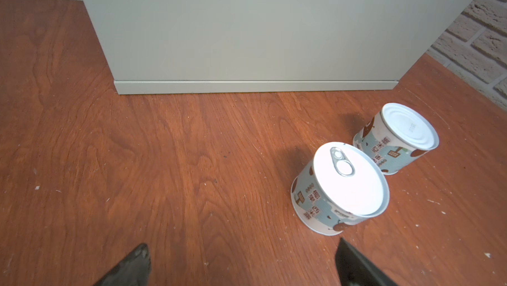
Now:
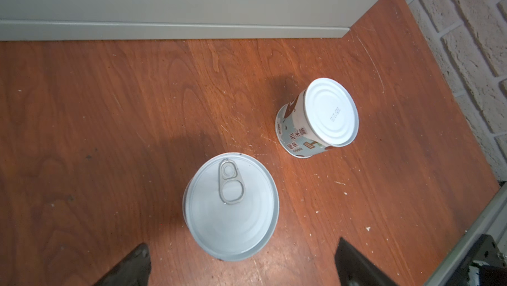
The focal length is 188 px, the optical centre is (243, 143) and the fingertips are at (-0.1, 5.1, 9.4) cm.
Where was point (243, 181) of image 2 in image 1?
[351, 162]
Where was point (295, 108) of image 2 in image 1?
[373, 126]
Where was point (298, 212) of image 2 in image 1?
[396, 222]
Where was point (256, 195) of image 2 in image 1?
[364, 173]
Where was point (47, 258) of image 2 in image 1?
[202, 220]
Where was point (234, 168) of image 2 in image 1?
[341, 153]
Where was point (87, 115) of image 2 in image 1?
[223, 132]
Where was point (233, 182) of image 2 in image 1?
[344, 162]
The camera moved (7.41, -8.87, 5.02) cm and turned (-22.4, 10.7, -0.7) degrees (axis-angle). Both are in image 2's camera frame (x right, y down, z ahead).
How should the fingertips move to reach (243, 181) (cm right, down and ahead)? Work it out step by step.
Same point in image 1: (351, 162)
Lens distortion: small
Corrected for the turn = (351, 162) rotated by (22.4, -10.7, 0.7) degrees = (311, 89)
Parallax in y = 89 - 181 = -92 px
Pixels from centre = 89 - 143 = -54 px
Depth = (focal length * move down - pixels from centre * move ahead) / parallax = (188 * (-8.87) - (-54) * 5.02) / (-92) = (-1667.56 - (-271.08)) / (-92) = -1396.48 / (-92) = 15.2 cm
Right of the camera ≈ 0.0 cm
Down from the camera ≈ 2.9 cm
Offset = (right, down, depth) - fingertips = (0.0, 2.9, 15.2) - (-0.1, 5.1, 9.4) = (0.1, -2.2, 5.8) cm
Between the fingers? no
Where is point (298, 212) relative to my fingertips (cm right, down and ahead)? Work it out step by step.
Same point in image 1: (396, 222)
Lens distortion: small
Corrected for the turn = (396, 222) rotated by (22.4, -10.7, 0.7) degrees = (336, 141)
Parallax in y = 141 - 212 = -71 px
Pixels from centre = 141 - 143 = -2 px
Depth = (focal length * move down - pixels from centre * move ahead) / parallax = (188 * (-8.87) - (-2) * 5.02) / (-71) = (-1667.56 - (-10.04)) / (-71) = -1657.52 / (-71) = 23.3 cm
Right of the camera ≈ 6.8 cm
Down from the camera ≈ 8.0 cm
Offset = (right, down, depth) - fingertips = (6.8, 8.0, 23.3) - (-0.1, 5.1, 9.4) = (6.9, 2.9, 13.9) cm
Between the fingers? no
